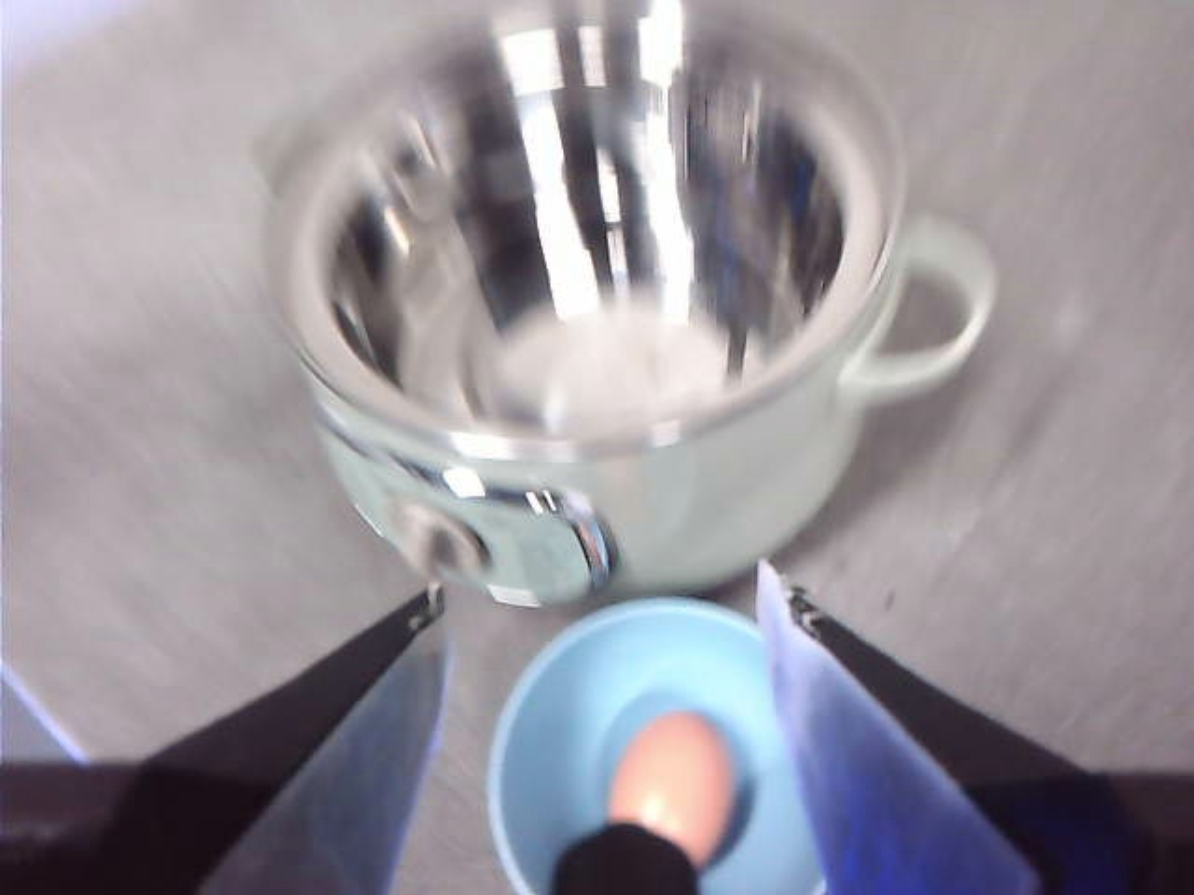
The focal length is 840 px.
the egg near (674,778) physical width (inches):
1.6
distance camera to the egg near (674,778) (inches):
11.7
